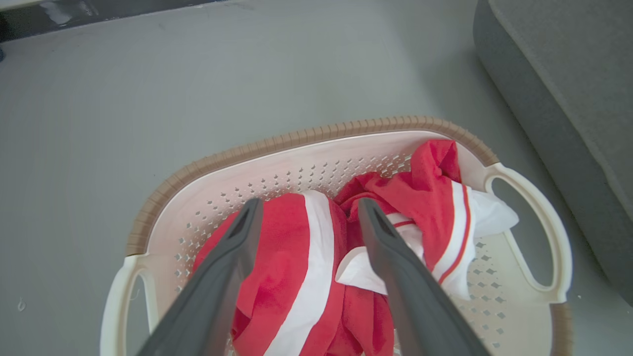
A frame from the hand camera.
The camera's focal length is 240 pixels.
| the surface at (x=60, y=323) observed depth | 268 mm |
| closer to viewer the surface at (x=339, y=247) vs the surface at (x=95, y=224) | the surface at (x=339, y=247) |
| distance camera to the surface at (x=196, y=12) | 420 mm |
